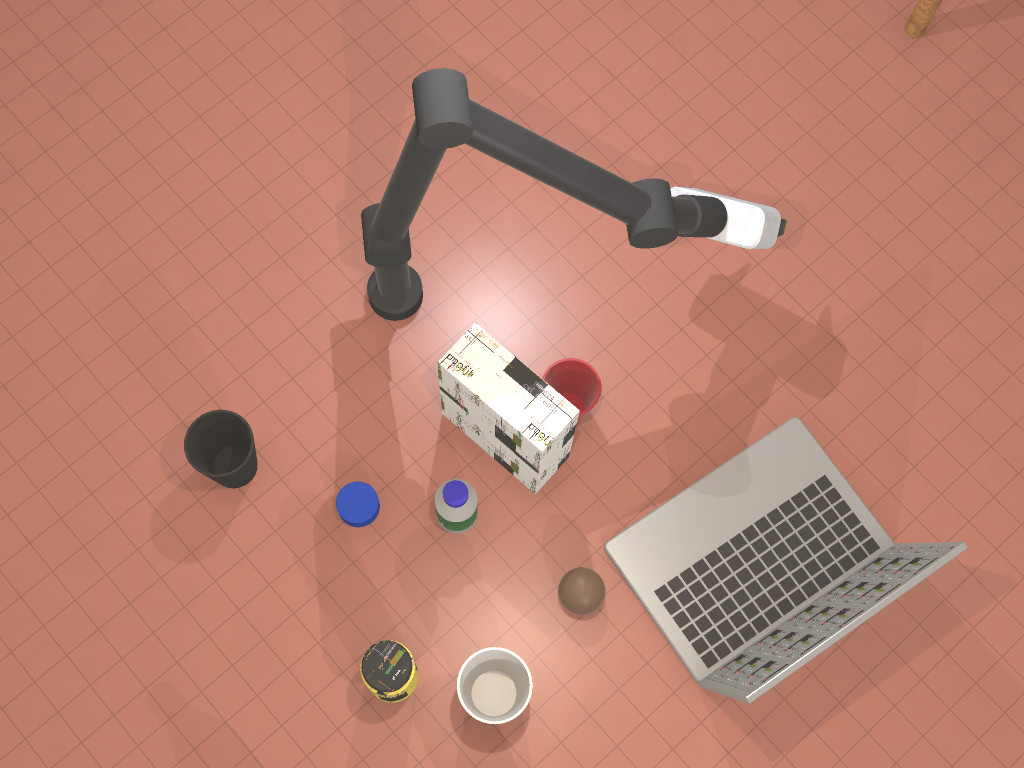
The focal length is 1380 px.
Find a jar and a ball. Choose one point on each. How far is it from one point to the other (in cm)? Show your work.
Jar: pixel (389, 671), depth ≈ 152.8 cm
Ball: pixel (581, 591), depth ≈ 162.4 cm
Gap across the image ≈ 23.0 cm
Depth gap = 162.4 − 152.8 = 9.6 cm
Straight-line distance = √(gap across the image² + depth gap²) = √(23.0² + 9.6²) = 24.9 cm
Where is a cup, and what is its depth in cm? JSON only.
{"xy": [575, 384], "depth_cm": 172.7}
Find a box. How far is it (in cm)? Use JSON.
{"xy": [506, 408], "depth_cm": 153.4}
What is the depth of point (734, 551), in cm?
168.6
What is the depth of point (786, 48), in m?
1.918
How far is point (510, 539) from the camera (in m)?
1.698
